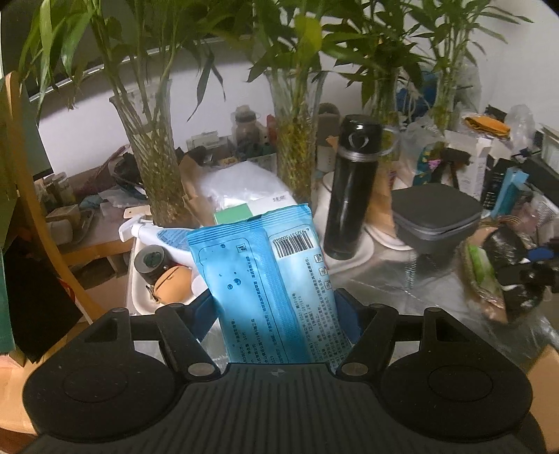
Pixel (426,160) is how far from the camera, in inches? Number only.
21.6
Pixel (362,122) is how far from the camera, in inches? Number only.
11.8
Pixel (241,39) is how far from the camera, in inches? Number only.
12.8
Pixel (194,253) is how far from the camera, in inches? Number only.
5.4
Pixel (124,401) is how far from the camera, in inches? Number only.
1.7
Pixel (317,286) is how far from the camera, in inches? Number only.
5.4
